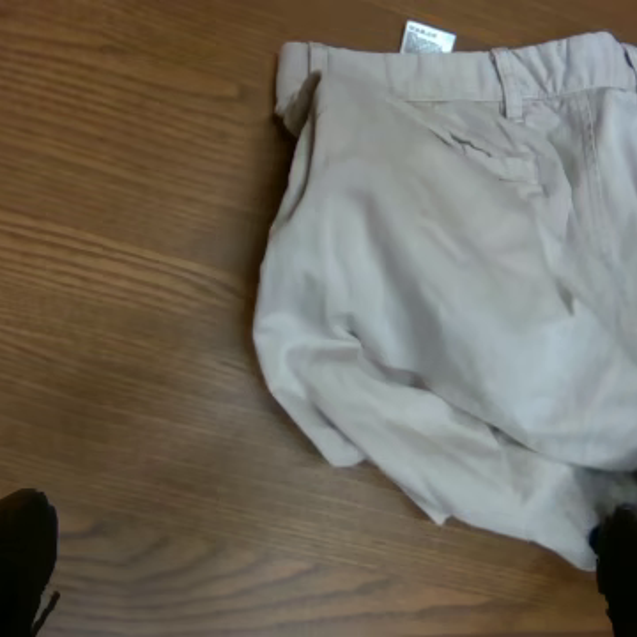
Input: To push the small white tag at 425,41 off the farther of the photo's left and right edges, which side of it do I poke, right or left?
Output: right
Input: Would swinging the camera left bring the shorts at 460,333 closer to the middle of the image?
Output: no
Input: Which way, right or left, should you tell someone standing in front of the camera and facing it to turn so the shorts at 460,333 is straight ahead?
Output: left
